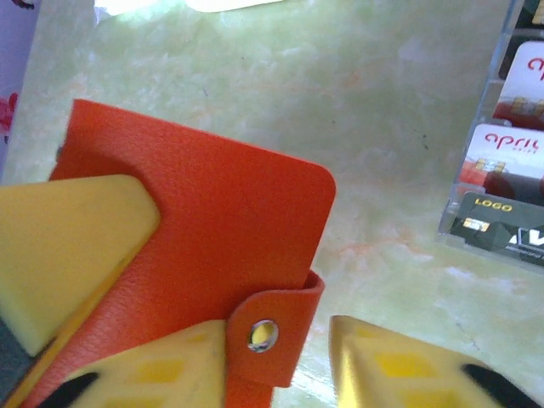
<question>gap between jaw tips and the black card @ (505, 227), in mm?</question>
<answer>Around 138 mm.</answer>
